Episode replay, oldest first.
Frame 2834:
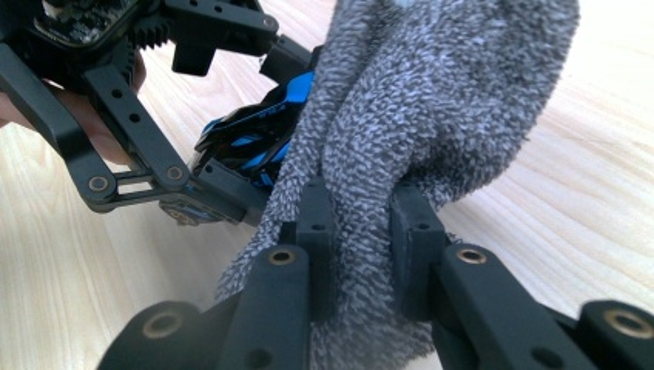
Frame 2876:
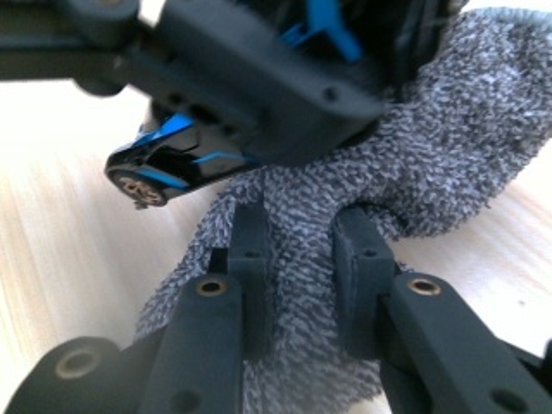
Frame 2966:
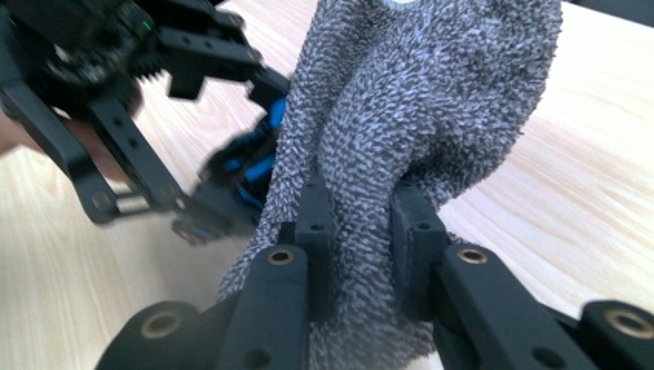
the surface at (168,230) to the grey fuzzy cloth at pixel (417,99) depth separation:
20.1 centimeters
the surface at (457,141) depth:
9.1 centimeters
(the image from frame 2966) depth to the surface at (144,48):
14.8 centimeters
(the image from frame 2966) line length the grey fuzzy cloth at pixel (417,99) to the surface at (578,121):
24.6 centimeters
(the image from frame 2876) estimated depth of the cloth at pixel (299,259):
9.1 centimeters
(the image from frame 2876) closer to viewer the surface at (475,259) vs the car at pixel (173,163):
the car at pixel (173,163)
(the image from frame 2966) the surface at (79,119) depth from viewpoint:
13.8 centimeters
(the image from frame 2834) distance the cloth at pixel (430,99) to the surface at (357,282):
5.3 centimeters
